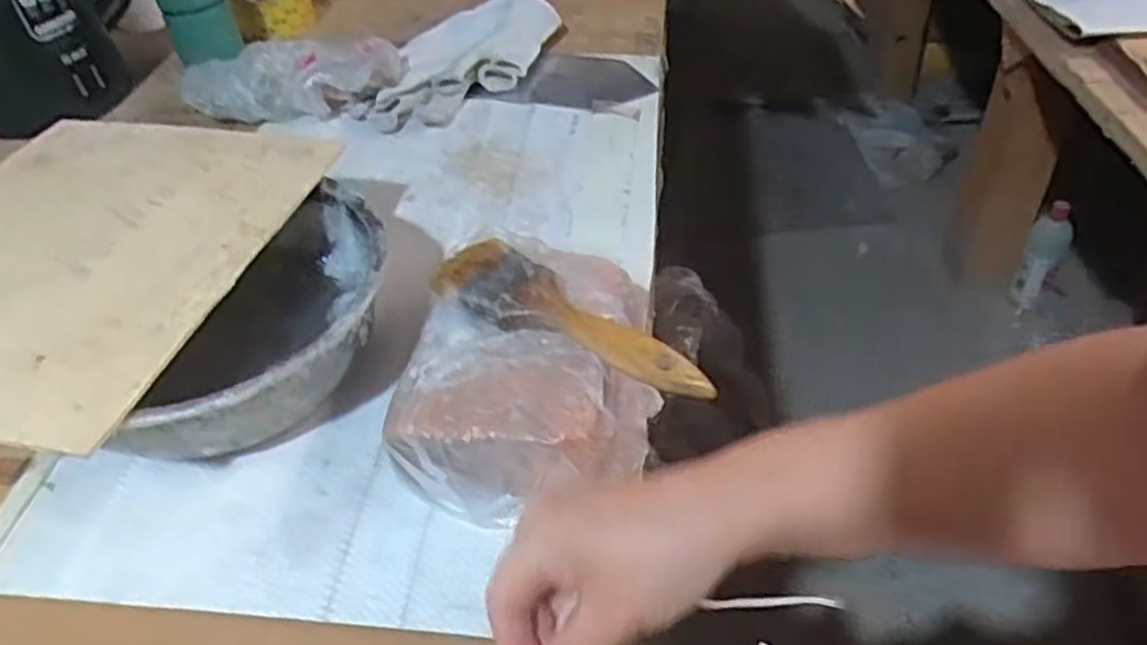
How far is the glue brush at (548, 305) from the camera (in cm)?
43.5
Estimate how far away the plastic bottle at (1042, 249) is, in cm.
138.6
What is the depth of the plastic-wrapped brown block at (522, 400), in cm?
46.2
